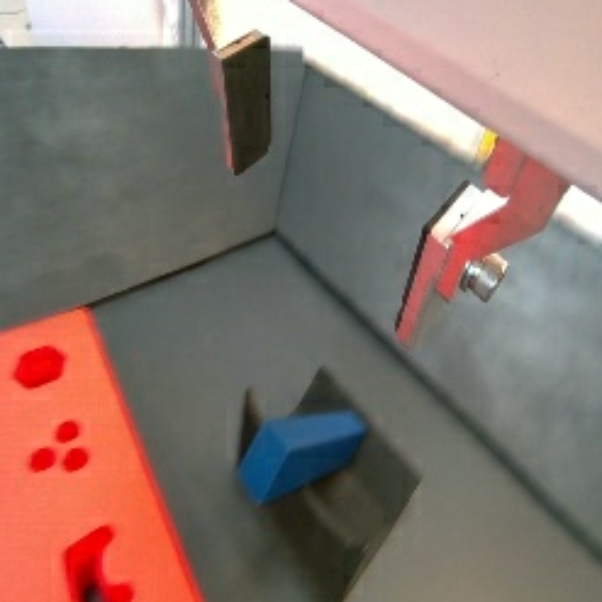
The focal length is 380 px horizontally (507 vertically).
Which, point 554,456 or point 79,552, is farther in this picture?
point 554,456

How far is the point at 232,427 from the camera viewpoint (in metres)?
0.36

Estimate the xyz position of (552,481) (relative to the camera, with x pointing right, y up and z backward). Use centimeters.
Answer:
(25.1, -13.6, -37.9)

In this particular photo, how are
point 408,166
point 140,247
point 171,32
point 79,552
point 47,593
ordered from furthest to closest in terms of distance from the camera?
point 171,32
point 408,166
point 140,247
point 79,552
point 47,593

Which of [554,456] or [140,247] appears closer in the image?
[554,456]

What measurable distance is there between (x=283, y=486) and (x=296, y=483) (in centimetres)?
1.9

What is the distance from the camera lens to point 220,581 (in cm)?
27.8

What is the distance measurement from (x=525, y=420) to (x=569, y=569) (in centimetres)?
10.4

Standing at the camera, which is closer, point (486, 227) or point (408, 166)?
point (486, 227)

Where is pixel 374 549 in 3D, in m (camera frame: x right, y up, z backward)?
(0.060, -0.152, -0.309)

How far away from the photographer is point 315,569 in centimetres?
28.4

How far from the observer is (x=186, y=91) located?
0.49 metres

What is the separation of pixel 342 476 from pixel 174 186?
326 millimetres

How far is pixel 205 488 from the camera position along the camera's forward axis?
318 mm

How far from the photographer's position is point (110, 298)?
428 millimetres

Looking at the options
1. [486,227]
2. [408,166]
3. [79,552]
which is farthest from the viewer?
[408,166]

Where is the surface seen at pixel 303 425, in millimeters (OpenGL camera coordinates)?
(2, -63, -256)

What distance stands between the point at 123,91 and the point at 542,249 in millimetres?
503

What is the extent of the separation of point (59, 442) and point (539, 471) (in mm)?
434

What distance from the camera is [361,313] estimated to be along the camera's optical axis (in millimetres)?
492

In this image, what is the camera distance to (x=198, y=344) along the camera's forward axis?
1.359ft

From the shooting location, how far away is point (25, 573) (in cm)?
21.2

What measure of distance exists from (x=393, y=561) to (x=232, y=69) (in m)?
0.30
